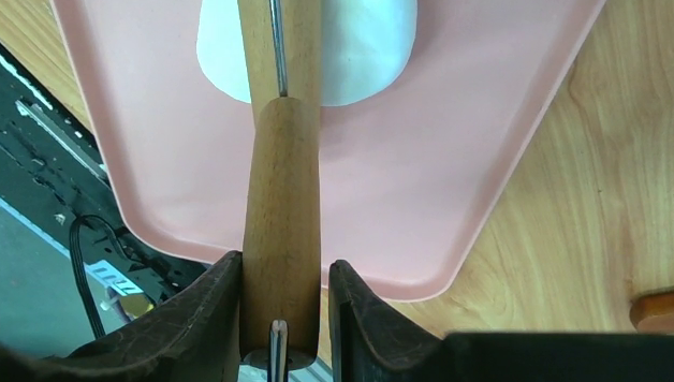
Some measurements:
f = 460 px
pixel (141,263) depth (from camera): 35.8 cm.
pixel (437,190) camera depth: 25.9 cm.
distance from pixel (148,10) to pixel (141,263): 21.7 cm.
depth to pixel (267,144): 15.6 cm.
